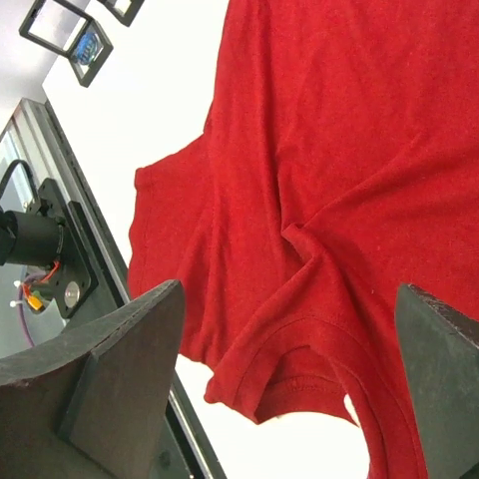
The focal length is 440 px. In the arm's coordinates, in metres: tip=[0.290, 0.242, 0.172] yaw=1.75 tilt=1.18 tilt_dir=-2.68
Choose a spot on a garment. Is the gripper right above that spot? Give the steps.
Garment: at (476, 150)
Spot straight below the gripper: (429, 313)
Error right in the picture ≈ 0.038 m
Error up in the picture ≈ 0.105 m
Picture right, in the arm's axes = (cos(yaw), sin(yaw)) = (cos(1.75), sin(1.75)) = (-0.178, 0.984)
Picture up, in the arm's axes = (-sin(yaw), cos(yaw)) = (-0.984, -0.178)
Move = error right × picture right + error up × picture up = 0.038 × (-0.178, 0.984) + 0.105 × (-0.984, -0.178) = (-0.110, 0.019) m
Goal = tip + move = (0.290, 0.242) + (-0.110, 0.019) = (0.180, 0.261) m
Length of the move = √((-0.110)² + 0.019²) = 0.112 m
Lined up (within 0.02 m)? 0.112 ≥ 0.02, so no
